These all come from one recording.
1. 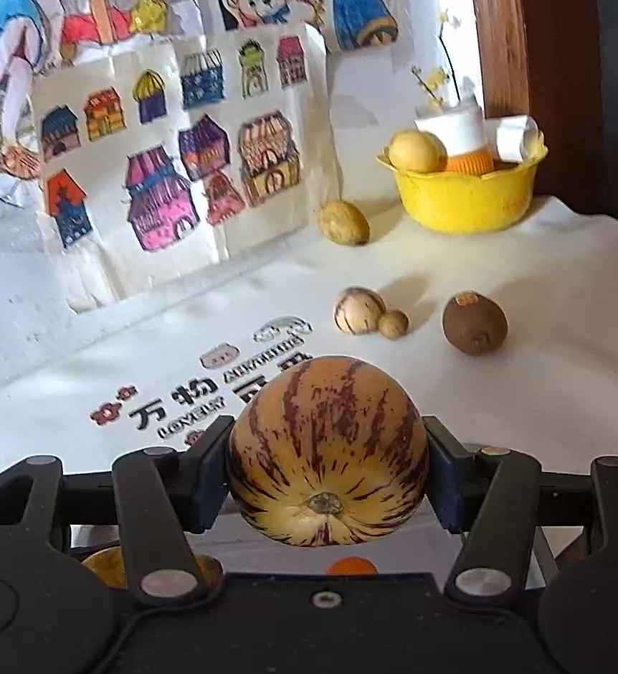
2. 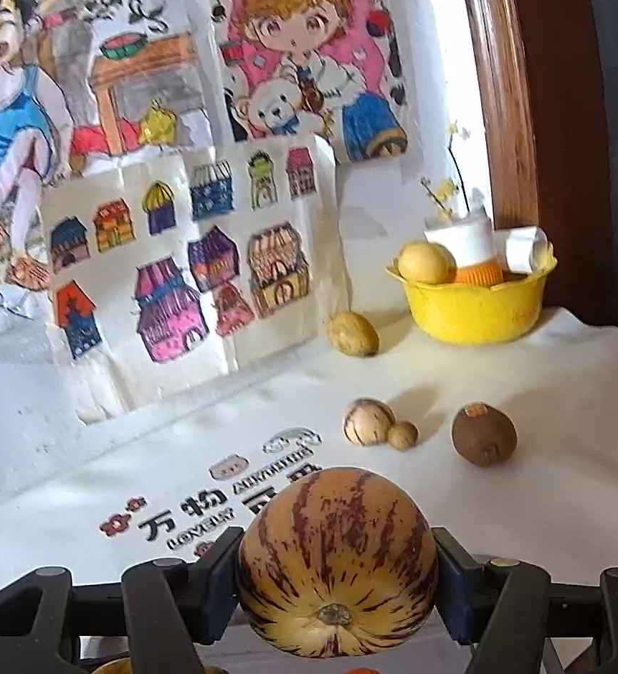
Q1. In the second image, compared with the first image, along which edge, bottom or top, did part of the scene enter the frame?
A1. Top.

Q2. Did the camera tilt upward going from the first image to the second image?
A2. Yes.

